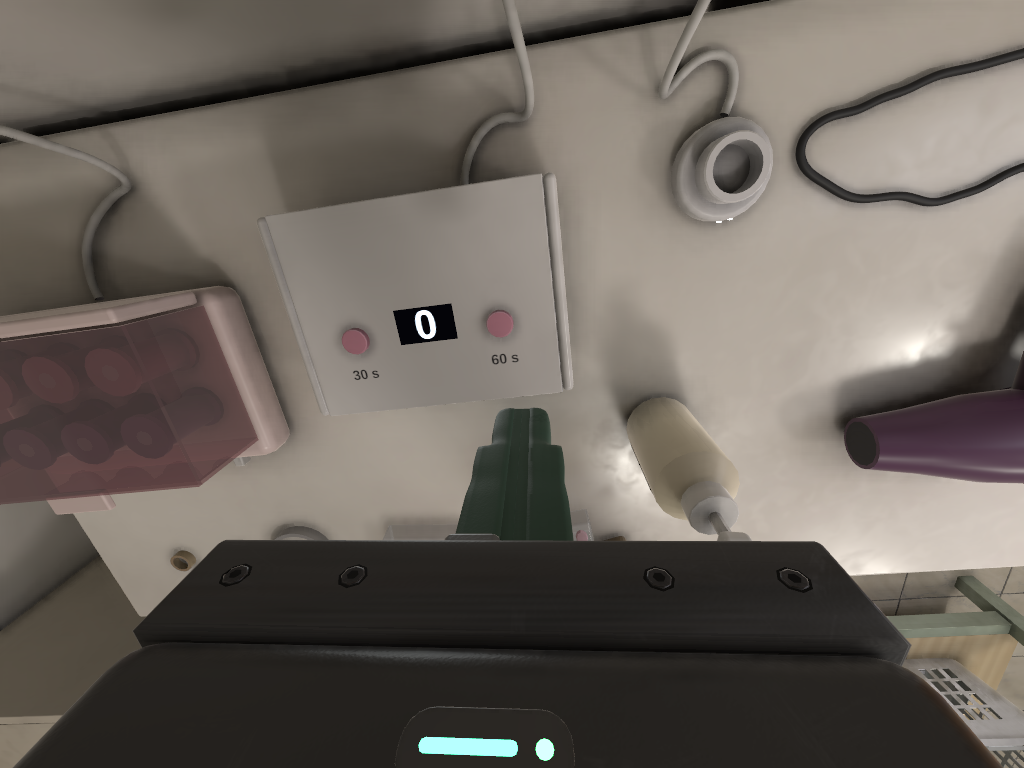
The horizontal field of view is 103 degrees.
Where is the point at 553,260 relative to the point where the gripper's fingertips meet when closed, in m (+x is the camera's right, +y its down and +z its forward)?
(0.022, -0.096, 0.091)

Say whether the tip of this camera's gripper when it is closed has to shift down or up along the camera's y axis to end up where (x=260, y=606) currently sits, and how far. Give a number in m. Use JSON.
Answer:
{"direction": "down", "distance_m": 0.016}

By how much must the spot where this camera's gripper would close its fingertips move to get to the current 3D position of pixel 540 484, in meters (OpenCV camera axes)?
(0.003, 0.009, -0.052)

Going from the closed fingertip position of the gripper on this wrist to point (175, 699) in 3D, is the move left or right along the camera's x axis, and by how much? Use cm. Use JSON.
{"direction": "left", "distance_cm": 4.6}

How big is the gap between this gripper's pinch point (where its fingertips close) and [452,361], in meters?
0.132

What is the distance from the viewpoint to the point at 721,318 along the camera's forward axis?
13.61 inches

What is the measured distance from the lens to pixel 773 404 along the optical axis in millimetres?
372

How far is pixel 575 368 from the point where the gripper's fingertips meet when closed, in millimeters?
215

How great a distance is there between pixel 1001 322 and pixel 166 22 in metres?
0.623

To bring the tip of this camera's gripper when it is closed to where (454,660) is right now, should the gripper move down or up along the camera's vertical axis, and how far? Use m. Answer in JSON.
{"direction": "down", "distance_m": 0.018}

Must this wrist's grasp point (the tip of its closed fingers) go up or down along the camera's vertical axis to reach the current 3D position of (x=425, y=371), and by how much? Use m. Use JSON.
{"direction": "up", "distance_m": 0.027}

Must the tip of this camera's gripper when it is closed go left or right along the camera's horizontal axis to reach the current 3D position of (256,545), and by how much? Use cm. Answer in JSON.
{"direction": "left", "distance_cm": 5.2}

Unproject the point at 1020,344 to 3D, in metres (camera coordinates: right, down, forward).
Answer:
(0.428, -0.033, 0.341)

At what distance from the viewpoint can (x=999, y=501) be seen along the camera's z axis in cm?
39.8

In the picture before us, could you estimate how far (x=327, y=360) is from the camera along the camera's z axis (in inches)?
11.26

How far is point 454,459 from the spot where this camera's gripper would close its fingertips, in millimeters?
262

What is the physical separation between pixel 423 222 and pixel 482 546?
224 millimetres

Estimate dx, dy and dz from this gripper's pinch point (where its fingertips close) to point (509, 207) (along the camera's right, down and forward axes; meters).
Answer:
(-0.006, -0.125, 0.081)

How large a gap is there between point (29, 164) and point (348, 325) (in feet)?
1.034

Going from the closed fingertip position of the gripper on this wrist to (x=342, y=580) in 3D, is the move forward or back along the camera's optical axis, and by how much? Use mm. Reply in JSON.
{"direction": "back", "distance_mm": 96}
